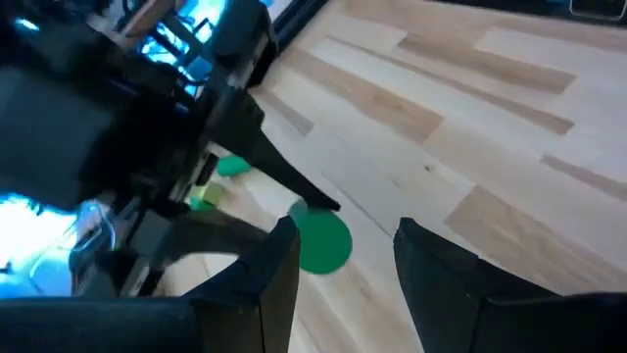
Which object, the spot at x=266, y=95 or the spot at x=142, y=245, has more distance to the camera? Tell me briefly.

It would be the spot at x=266, y=95.

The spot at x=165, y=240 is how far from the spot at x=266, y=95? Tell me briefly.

Roughly 0.433m in a straight line.

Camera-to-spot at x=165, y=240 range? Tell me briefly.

About 0.150m from the camera.

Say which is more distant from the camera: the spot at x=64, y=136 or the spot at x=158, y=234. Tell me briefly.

That's the spot at x=158, y=234.

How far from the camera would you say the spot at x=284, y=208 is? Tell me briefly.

The depth is 0.403m.

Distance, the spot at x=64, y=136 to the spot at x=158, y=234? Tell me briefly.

That's roughly 0.062m.

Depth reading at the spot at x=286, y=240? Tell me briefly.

Looks like 0.086m.

